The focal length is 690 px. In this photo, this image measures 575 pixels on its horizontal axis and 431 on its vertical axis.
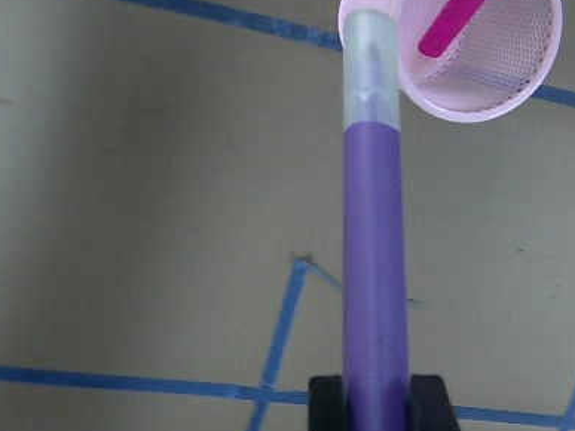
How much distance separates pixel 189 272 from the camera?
434 millimetres

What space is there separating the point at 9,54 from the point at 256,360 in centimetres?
24.1

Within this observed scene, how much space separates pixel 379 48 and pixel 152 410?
34.3 cm

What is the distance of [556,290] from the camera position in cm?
49.4

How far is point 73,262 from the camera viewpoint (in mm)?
418

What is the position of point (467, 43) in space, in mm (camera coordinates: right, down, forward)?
(105, -100, 392)

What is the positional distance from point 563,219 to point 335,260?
0.547 feet

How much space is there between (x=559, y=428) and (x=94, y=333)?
35.8 centimetres

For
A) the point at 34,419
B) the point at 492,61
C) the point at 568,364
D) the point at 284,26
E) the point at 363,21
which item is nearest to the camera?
the point at 363,21

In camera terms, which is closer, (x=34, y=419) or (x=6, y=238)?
(x=6, y=238)

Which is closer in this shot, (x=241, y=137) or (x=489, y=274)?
(x=241, y=137)

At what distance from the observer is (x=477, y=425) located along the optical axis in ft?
1.705

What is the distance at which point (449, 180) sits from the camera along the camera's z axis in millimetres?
449

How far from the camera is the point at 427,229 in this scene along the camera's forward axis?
0.457 metres

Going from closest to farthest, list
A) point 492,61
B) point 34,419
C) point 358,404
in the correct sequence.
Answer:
point 358,404, point 492,61, point 34,419

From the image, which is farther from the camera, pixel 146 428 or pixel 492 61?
pixel 146 428

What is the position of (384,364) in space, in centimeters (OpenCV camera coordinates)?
(2.1, 3.3, 15.2)

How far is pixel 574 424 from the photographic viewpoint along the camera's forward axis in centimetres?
53.9

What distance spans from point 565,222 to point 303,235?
0.618ft

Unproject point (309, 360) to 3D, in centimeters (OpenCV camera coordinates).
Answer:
(1.5, 9.7, 47.2)

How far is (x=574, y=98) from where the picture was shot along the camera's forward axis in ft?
1.467

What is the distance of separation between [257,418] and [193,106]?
218 mm

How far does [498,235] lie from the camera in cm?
46.9
